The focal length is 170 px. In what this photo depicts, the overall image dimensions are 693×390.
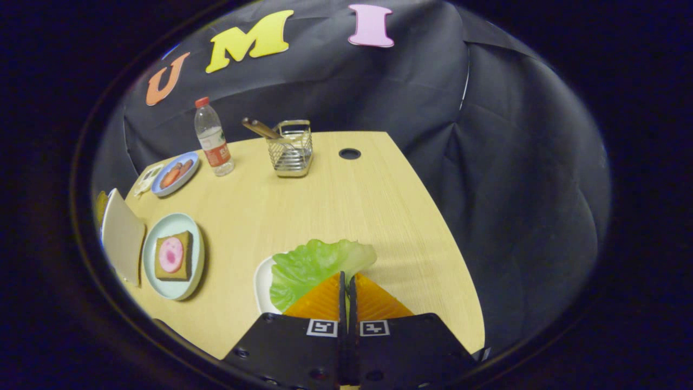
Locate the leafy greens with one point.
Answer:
(314, 265)

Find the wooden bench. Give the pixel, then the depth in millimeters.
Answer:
(335,206), 303 millimeters

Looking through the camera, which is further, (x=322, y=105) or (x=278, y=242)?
(x=322, y=105)

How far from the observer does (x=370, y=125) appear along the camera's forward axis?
672 millimetres

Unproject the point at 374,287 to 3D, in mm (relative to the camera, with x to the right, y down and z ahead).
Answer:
(17, 77, 114)

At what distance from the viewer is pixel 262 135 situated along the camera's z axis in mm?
253

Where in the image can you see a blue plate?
(174, 173)

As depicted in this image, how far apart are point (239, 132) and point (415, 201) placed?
720 millimetres

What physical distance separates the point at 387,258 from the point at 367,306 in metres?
0.148

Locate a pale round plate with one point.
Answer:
[151, 271]

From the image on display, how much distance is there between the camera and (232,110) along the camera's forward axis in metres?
0.482

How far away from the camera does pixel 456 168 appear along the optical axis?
2.088 feet

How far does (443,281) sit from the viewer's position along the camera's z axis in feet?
0.634

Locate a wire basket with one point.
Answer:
(291, 151)

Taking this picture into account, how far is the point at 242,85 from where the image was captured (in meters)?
0.416

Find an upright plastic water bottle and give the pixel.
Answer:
[213,138]

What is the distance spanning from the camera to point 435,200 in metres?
0.793

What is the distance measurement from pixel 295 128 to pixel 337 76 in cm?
29.4

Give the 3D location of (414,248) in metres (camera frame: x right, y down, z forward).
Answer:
(0.095, 0.086, 0.240)

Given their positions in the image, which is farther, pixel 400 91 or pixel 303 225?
pixel 400 91

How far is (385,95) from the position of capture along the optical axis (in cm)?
56.5

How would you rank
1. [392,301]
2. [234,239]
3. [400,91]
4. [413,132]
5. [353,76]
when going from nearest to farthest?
[392,301], [234,239], [353,76], [400,91], [413,132]

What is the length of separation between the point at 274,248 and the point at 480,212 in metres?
0.671
